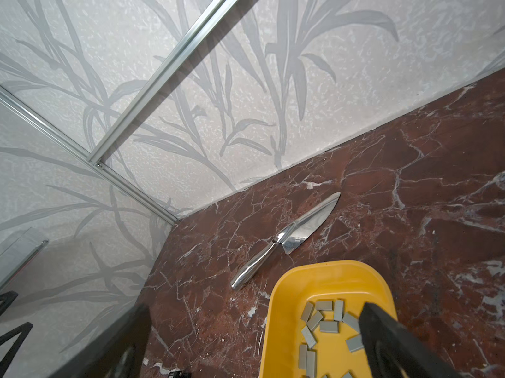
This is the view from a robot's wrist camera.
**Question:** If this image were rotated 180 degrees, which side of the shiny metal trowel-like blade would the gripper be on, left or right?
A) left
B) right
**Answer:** B

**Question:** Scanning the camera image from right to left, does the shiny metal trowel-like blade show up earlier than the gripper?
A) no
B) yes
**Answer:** B

